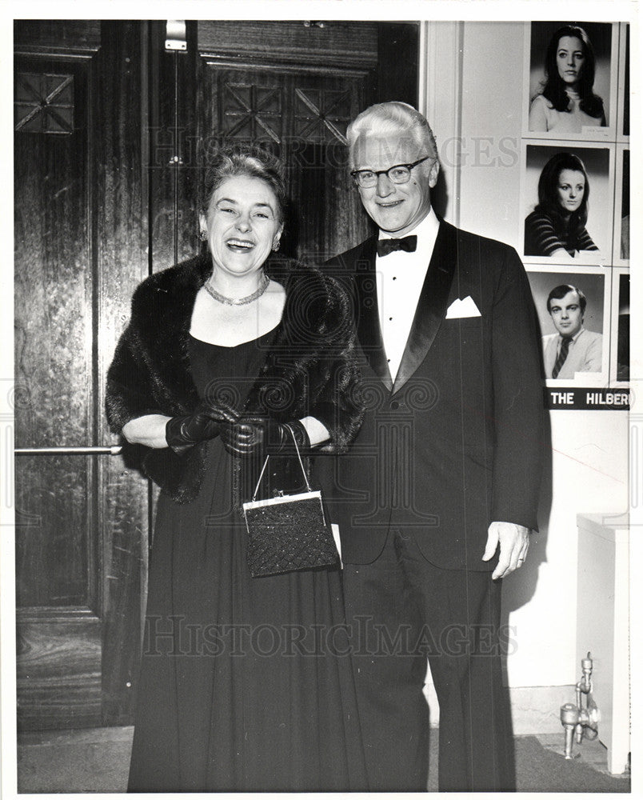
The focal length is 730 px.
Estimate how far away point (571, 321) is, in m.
2.252
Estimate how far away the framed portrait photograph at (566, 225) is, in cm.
220.9
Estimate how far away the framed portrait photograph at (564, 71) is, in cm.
216.4
